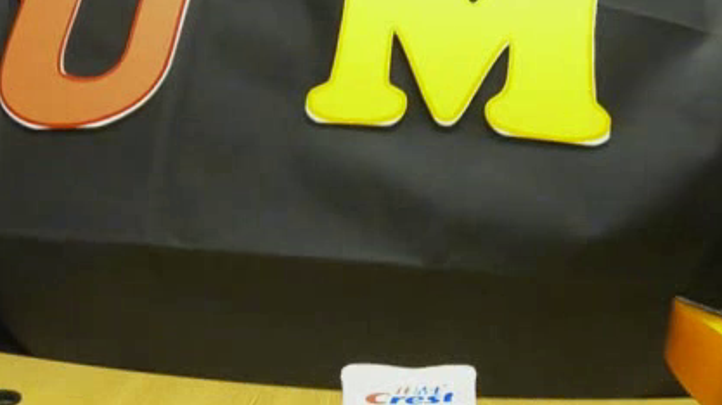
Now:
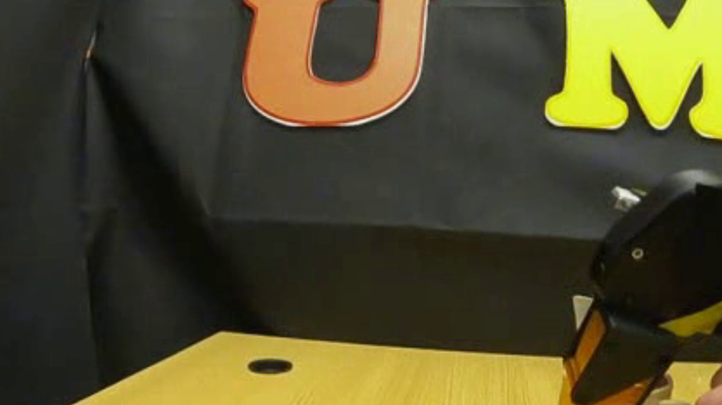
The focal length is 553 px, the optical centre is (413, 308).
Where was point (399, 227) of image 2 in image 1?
[132, 241]
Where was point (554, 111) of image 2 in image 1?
[317, 104]
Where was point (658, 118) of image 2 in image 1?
[445, 111]
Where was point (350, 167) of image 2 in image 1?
[91, 174]
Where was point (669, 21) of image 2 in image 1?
out of view
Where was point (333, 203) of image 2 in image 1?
[70, 213]
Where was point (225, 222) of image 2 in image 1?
out of view
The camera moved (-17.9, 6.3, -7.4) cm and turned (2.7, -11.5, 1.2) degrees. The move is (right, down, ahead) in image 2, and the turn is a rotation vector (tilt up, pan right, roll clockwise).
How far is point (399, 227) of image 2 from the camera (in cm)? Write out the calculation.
In image 1: (132, 241)
Lens distortion: too large to triangulate
Depth ≈ 68.7 cm
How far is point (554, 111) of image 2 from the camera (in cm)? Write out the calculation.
In image 1: (317, 104)
Lens distortion: too large to triangulate
Depth ≈ 65.9 cm
